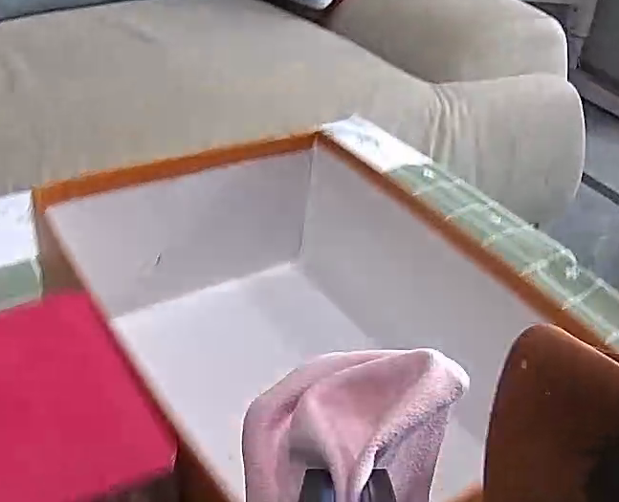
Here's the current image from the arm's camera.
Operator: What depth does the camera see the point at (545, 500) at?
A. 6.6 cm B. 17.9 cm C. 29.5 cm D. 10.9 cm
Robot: B
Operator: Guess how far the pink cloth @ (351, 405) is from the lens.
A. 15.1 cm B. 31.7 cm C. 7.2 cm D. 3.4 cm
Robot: A
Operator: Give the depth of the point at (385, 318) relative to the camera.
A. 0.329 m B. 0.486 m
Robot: B
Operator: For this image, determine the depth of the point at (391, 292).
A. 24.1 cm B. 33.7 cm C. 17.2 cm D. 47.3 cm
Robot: D
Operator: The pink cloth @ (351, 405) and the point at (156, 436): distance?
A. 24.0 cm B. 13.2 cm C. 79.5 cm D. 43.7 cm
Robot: B
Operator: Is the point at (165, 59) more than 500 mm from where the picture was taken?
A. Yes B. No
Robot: A
